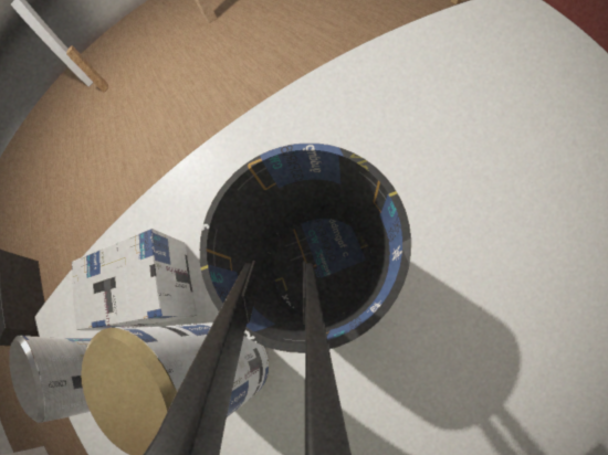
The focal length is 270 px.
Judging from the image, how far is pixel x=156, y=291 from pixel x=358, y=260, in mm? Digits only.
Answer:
149
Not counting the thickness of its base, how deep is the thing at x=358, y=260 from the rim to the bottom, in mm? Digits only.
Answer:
93
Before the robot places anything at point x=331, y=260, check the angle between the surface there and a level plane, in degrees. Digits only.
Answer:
0
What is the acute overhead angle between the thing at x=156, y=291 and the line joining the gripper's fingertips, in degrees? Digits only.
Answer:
16
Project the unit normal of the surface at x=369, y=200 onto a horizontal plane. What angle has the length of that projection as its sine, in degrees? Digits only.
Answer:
87
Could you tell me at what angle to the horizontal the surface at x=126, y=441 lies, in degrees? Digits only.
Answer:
0
